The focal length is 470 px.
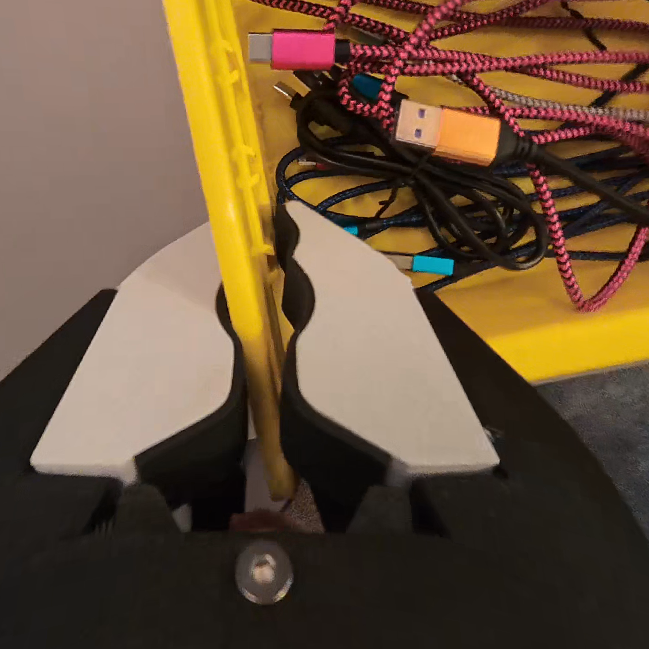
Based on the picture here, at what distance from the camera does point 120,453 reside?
0.07 metres

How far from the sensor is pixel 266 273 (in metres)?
0.11

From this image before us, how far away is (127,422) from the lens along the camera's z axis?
0.07 metres

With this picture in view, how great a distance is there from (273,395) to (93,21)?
0.510 ft

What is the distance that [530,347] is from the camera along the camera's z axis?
0.16m

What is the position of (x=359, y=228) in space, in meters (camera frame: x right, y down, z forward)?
(0.012, -0.037, 0.174)

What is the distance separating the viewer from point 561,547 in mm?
63

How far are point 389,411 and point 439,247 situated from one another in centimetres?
12.0

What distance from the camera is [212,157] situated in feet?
0.26

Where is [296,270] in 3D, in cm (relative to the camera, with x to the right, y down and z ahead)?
(-0.6, -1.2, 9.8)

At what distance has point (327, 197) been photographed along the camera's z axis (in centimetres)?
17.2

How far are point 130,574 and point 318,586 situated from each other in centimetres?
2.0

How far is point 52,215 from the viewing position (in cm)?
16.7

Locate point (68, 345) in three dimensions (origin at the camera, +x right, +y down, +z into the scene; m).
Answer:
(-0.045, 0.003, 0.078)

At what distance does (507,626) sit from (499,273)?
0.16 m

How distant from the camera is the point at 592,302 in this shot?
0.17 metres
